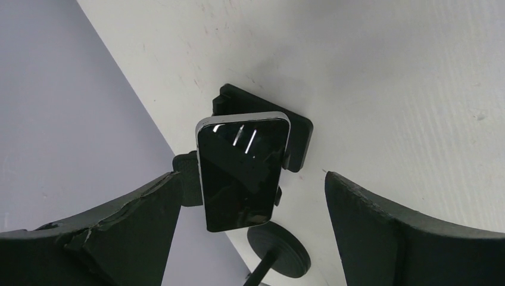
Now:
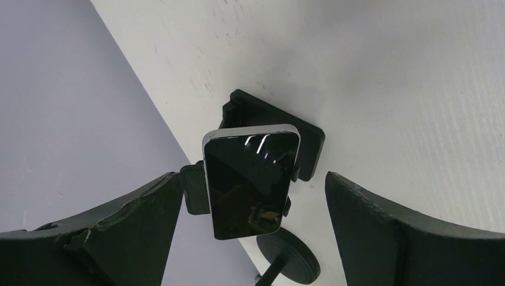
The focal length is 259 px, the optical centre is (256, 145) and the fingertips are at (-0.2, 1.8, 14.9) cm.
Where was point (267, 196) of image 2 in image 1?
[256, 194]
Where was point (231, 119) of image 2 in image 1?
[221, 113]
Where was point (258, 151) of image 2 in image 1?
[248, 146]
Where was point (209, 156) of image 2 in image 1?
[202, 146]
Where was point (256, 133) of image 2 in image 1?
[249, 119]
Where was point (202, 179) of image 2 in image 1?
[195, 168]
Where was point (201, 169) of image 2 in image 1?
[194, 158]
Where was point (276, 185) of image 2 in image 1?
[264, 183]
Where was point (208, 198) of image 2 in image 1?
[201, 188]
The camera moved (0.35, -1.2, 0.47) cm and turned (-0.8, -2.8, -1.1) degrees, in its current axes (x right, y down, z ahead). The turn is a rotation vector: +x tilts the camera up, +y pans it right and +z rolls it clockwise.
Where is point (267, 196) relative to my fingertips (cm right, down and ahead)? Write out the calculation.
Match in image 1: (256, 194)
Lens distortion: small
Corrected for the turn = (256, 194) rotated by (0.8, 2.8, 1.1) degrees = (268, 190)
Shift in y = 190 - 196 = -6 px, too small to triangulate
Depth ≈ 23.1 cm
Right of the camera = (x - centre x) * depth / focal length = (267 - 256) * 23.1 / 259 = 1.0 cm
Down from the camera = (y - centre y) * depth / focal length = (196 - 145) * 23.1 / 259 = 4.5 cm
Offset = (right, down, depth) - fingertips = (1.0, 4.5, 23.1) - (-0.2, 1.8, 14.9) = (1.2, 2.7, 8.2) cm
If I closed now, would that point be between the fingertips? no
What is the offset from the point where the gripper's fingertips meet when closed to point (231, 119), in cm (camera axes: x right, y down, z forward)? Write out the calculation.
Match in image 1: (221, 113)
Lens distortion: small
Corrected for the turn = (221, 113) rotated by (0.8, 2.8, 1.1) degrees = (234, 109)
Shift in y = 109 - 119 = -10 px
Pixels from centre = 109 - 145 = -36 px
Depth = (focal length * move down - pixels from centre * move ahead) / shift = (259 * (-1.2) - (-36) * 0.47) / (-10) = (-310.8 - (-16.92)) / (-10) = -293.88 / (-10) = 29.4 cm
Right of the camera = (x - centre x) * depth / focal length = (231 - 256) * 29.4 / 259 = -2.8 cm
Down from the camera = (y - centre y) * depth / focal length = (119 - 145) * 29.4 / 259 = -3.0 cm
Offset = (right, down, depth) - fingertips = (-2.8, -3.0, 29.4) - (-0.2, 1.8, 14.9) = (-2.6, -4.8, 14.5) cm
If I closed now, would that point be between the fingertips? no
